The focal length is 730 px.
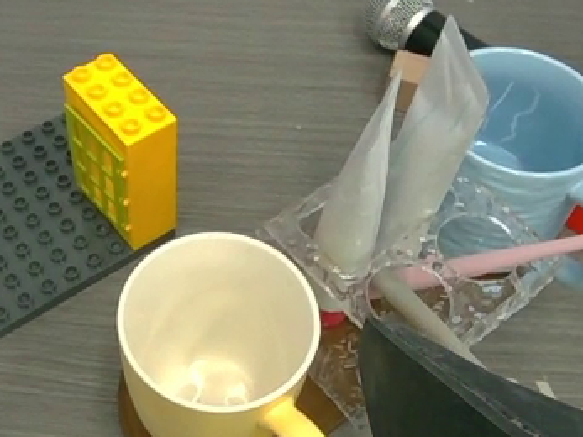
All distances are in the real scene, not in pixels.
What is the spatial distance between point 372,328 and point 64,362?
29.4 cm

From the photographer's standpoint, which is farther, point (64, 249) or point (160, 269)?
point (64, 249)

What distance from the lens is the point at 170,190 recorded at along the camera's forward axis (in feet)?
1.366

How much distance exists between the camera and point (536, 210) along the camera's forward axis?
392 millimetres

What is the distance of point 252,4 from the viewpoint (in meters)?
0.602

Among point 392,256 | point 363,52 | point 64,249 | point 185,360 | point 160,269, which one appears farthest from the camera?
point 363,52

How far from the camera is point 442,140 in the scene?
0.319m

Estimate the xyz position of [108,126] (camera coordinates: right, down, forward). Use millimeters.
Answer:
(-95, -47, 367)

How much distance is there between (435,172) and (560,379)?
0.574 feet

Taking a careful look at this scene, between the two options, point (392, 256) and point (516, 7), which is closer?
point (392, 256)

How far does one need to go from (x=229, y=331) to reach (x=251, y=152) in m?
0.184

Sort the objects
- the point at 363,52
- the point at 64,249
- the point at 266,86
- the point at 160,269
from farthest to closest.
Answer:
the point at 363,52, the point at 266,86, the point at 64,249, the point at 160,269

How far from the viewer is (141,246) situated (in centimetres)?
44.2

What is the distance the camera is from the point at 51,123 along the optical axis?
488 mm

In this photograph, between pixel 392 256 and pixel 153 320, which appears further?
pixel 392 256

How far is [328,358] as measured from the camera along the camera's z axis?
1.291 feet

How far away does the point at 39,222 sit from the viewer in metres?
0.439

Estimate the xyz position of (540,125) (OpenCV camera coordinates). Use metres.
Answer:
(0.139, -0.053, 0.447)

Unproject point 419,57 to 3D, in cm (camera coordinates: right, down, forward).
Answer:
(8.7, -11.3, 54.1)

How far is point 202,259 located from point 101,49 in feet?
0.980

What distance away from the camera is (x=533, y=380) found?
1.425 ft

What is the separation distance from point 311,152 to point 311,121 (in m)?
0.029

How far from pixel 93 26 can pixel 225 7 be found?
109 millimetres
